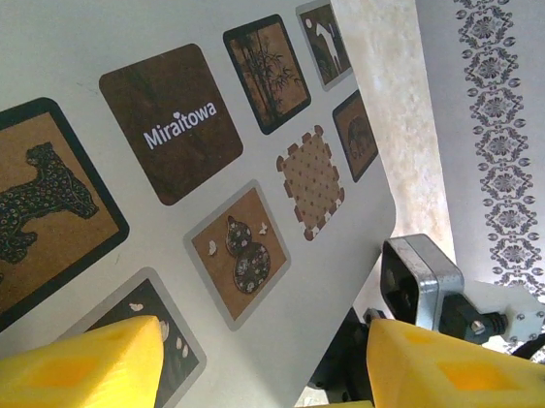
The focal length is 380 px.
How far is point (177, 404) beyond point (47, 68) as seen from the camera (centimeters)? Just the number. 2.2
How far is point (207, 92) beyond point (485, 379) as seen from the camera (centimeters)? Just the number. 5.0
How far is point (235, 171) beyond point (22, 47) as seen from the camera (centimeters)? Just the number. 4.8
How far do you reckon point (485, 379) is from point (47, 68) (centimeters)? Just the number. 11.2
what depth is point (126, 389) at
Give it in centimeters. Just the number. 7.2
